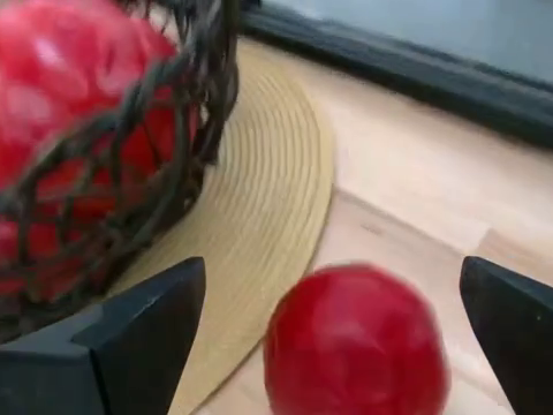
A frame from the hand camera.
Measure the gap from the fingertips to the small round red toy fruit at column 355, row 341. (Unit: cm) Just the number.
2.5
